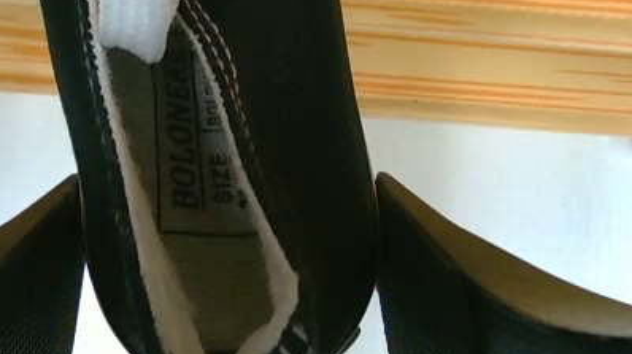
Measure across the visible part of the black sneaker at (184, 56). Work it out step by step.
True size ≈ 5.4 cm
Edge pixels: (60, 85), (340, 20)
Size in pixels = √((340 − 60)² + (85 − 20)²) = 287 px
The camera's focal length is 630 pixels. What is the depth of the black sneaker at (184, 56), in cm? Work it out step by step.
Depth = focal length × true size ÷ size in pixels = 630 × 5.4 ÷ 287 = 11.9 cm
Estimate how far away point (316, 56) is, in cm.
11.7
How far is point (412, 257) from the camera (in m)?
0.110
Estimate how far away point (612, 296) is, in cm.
31.1
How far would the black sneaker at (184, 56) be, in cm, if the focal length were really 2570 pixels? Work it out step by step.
Depth = focal length × true size ÷ size in pixels = 2570 × 5.4 ÷ 287 = 48.4 cm
